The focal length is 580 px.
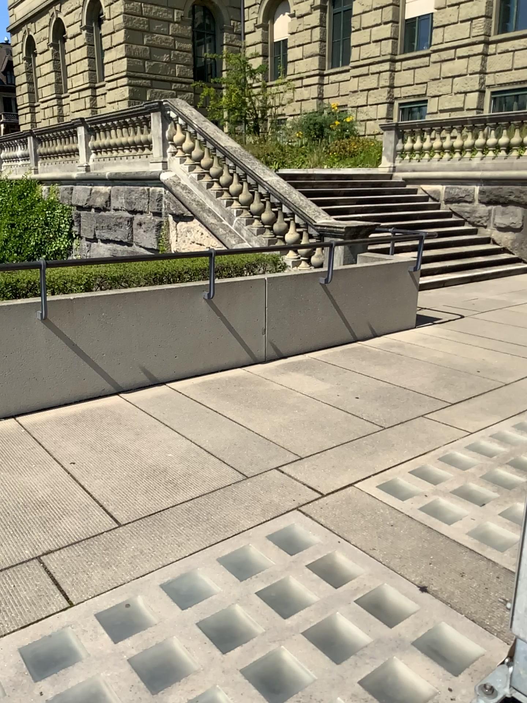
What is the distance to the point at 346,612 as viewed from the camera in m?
2.15

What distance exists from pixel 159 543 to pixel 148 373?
84.8 inches

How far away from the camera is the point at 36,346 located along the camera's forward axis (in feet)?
13.0

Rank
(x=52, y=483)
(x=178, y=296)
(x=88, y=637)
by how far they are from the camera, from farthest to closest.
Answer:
1. (x=178, y=296)
2. (x=52, y=483)
3. (x=88, y=637)

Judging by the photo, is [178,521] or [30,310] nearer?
[178,521]

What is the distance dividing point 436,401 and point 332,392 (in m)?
0.77

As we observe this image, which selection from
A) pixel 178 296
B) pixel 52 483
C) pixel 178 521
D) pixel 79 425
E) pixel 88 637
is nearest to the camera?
pixel 88 637

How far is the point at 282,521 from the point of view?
2736mm

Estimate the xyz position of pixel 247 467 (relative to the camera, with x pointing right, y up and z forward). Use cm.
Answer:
(-9, -70, 331)

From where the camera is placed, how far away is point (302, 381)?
471 centimetres

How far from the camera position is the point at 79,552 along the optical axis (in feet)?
8.19

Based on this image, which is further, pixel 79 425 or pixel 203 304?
pixel 203 304

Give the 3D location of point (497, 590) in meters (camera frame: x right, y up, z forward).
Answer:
(0.93, -0.97, 2.29)

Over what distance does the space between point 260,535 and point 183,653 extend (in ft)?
2.42

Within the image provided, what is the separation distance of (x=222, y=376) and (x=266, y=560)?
2506mm

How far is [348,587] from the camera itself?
89.9 inches

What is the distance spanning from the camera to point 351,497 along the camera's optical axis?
2980mm

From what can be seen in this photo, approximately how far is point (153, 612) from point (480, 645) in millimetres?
1153

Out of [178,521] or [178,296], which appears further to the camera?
[178,296]

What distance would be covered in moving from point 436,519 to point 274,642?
1123 mm

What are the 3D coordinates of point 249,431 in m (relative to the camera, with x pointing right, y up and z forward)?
(-0.08, -0.57, 3.79)

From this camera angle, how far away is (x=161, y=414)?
4.01 m

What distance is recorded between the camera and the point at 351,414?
13.3ft
